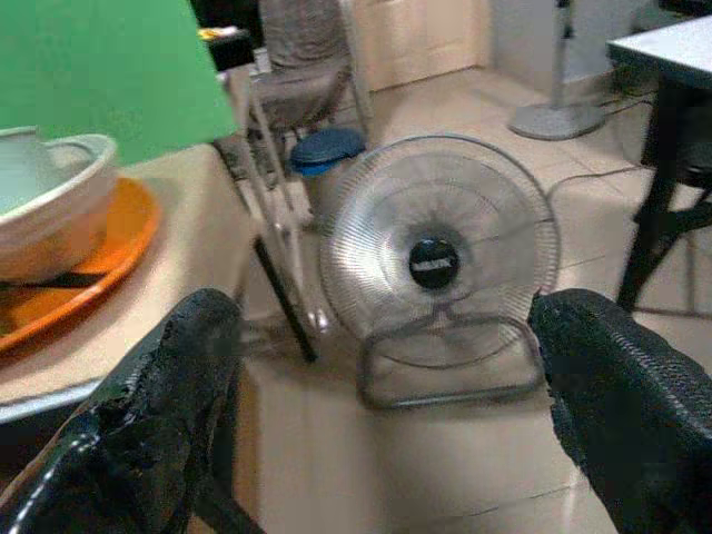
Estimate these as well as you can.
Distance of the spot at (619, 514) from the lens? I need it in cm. 7cm
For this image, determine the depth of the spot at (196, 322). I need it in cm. 8cm
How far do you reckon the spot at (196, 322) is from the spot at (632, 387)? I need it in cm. 7cm
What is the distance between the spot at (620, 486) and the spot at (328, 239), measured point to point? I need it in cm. 79cm
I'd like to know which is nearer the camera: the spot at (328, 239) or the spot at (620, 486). the spot at (620, 486)
